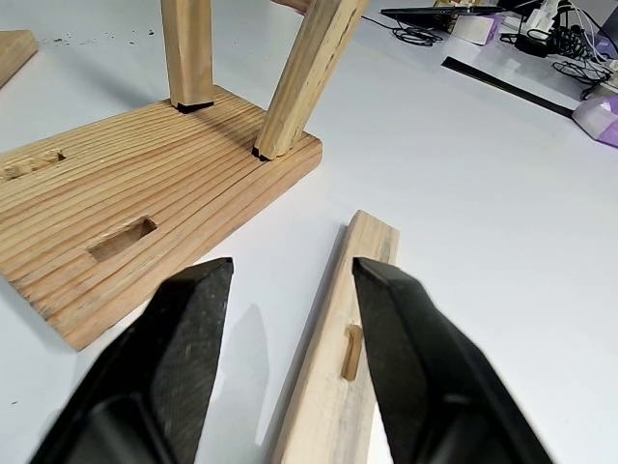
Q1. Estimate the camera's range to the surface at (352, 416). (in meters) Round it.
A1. Approximately 0.12 meters

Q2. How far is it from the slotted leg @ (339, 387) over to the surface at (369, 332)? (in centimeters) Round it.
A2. Approximately 5 centimeters

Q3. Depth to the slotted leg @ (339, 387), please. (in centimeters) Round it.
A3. Approximately 13 centimeters

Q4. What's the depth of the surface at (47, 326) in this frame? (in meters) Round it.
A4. Approximately 0.14 meters

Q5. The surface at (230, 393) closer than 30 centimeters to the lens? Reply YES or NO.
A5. YES

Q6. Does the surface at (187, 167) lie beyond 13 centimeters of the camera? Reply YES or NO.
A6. YES

